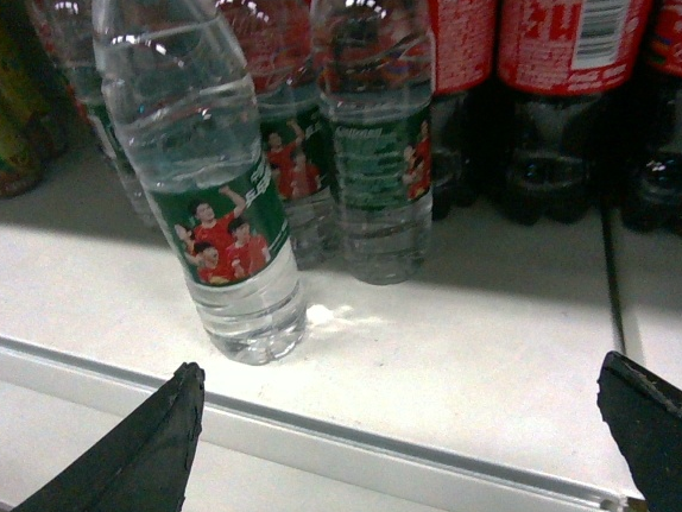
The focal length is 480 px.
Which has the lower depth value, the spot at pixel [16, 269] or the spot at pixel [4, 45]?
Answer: the spot at pixel [16, 269]
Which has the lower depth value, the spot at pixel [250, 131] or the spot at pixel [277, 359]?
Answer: the spot at pixel [250, 131]
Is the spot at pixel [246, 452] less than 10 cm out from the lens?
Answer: no
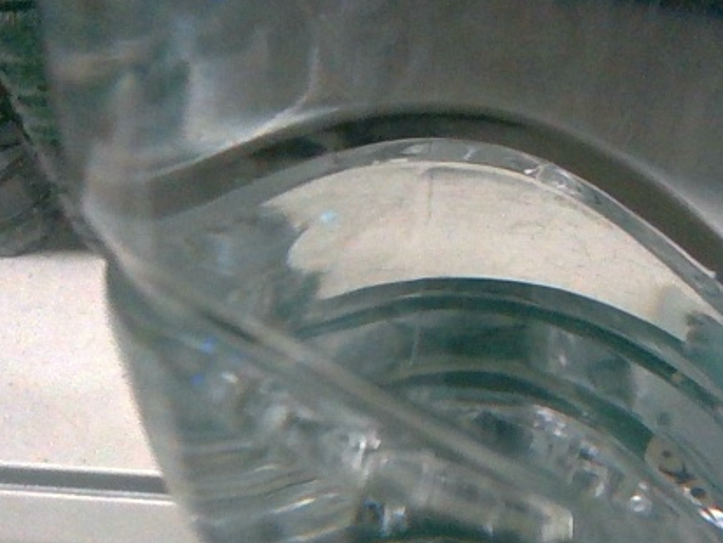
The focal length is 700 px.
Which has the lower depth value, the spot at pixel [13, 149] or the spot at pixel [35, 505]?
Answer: the spot at pixel [35, 505]
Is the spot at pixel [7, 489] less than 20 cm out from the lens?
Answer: no
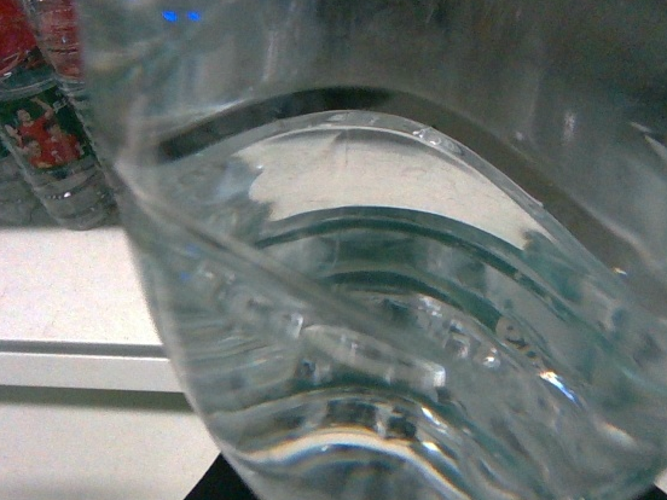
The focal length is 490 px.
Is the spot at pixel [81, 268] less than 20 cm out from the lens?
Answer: no
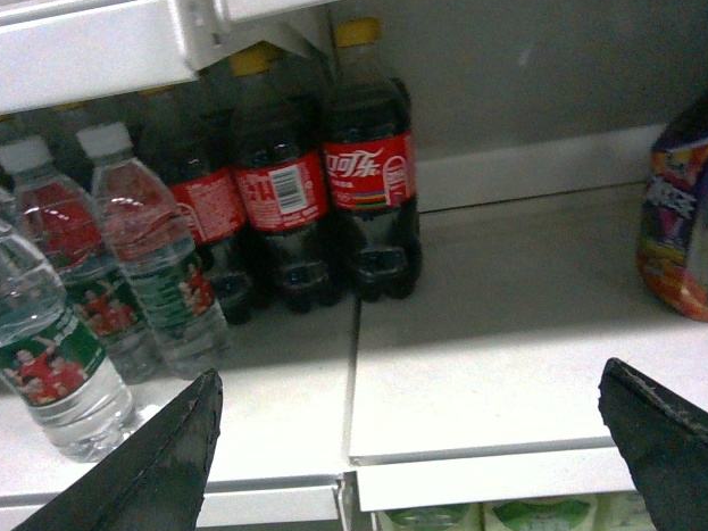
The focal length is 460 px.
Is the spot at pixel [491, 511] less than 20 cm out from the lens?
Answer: no
